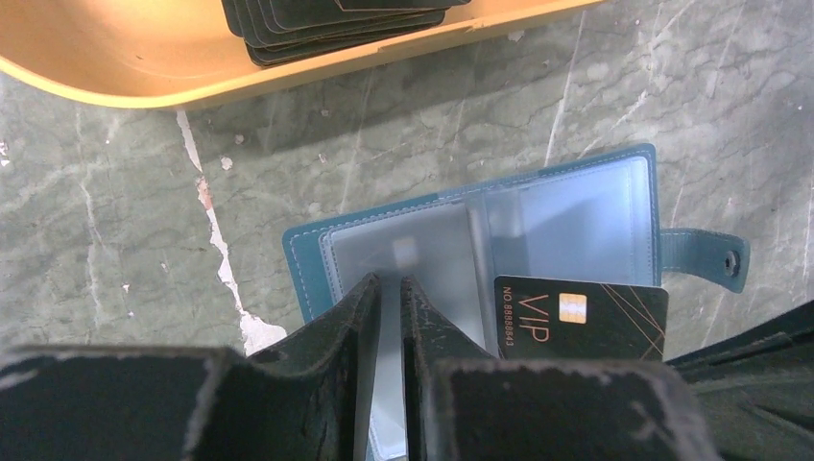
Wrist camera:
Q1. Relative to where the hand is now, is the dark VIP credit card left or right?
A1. Right.

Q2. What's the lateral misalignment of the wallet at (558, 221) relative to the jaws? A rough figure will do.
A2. Right 7 centimeters.

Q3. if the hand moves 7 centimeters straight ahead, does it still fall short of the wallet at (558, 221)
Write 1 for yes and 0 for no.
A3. 0

